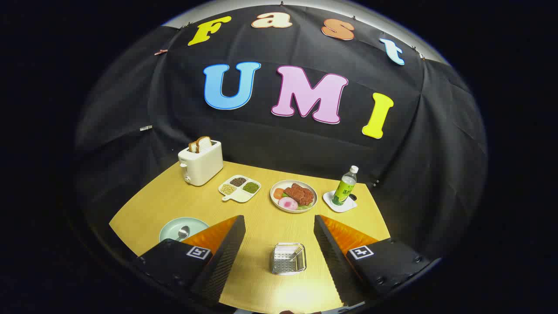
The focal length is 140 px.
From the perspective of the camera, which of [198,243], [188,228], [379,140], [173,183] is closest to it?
[198,243]

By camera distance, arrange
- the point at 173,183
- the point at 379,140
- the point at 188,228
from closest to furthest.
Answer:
the point at 188,228, the point at 173,183, the point at 379,140

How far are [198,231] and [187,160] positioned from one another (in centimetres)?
33.2

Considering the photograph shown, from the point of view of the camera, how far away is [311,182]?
0.726m

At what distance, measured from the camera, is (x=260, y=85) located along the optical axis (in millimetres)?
611

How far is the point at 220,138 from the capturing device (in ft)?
2.556

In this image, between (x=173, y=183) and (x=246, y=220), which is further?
(x=173, y=183)

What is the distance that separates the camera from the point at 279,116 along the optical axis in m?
0.697

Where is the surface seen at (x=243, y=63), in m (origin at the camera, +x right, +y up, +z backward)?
(-0.202, 0.587, -0.538)

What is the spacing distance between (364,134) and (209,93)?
3.002 ft

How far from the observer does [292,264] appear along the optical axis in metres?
0.297

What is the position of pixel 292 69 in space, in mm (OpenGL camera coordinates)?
(44, 521, -559)

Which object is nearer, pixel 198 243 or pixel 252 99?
pixel 198 243

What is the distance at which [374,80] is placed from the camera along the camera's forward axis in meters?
0.533

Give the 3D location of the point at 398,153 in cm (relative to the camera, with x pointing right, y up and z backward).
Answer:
(79.5, 7.5, -74.8)

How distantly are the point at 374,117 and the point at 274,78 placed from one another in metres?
0.591

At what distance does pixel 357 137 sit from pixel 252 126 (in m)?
0.590

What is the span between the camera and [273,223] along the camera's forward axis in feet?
1.508

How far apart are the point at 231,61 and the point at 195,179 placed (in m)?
0.712

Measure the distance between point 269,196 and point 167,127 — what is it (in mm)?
899

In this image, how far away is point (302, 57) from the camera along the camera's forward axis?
1.688 ft

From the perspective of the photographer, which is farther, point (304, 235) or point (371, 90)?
point (371, 90)

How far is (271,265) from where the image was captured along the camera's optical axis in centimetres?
29.4
